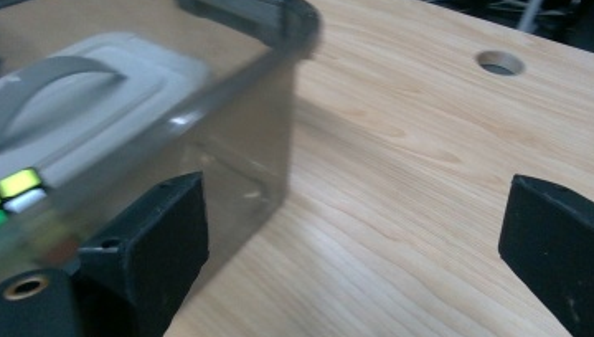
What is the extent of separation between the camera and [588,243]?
63 millimetres

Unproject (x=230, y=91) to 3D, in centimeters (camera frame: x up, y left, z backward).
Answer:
(3.1, 2.7, -15.0)

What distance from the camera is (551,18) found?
5.022 feet

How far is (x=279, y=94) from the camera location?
0.620ft

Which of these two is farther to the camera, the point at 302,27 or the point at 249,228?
the point at 249,228

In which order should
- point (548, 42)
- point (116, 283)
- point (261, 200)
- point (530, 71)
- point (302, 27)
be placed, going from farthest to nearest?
point (548, 42)
point (530, 71)
point (261, 200)
point (302, 27)
point (116, 283)

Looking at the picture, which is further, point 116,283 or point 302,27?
point 302,27

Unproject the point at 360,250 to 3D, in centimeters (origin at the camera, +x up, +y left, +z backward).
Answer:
(-5.3, -4.1, -22.9)

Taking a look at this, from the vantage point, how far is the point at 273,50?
168 mm

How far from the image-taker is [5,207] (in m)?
0.19

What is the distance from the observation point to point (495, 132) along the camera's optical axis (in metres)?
0.30

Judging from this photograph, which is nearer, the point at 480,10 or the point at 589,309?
the point at 589,309

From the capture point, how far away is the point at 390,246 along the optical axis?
229 millimetres

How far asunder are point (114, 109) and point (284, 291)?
234 millimetres

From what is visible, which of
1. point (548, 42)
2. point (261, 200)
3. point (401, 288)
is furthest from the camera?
point (548, 42)

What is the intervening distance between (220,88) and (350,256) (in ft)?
0.44

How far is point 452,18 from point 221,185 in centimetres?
39.6

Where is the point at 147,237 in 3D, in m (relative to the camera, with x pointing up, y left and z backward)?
(-0.012, 0.027, -0.066)

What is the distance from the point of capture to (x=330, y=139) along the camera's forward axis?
300 millimetres

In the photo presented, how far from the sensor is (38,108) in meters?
0.34

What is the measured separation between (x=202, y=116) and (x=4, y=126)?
0.24 meters

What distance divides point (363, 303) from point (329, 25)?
1.116 ft
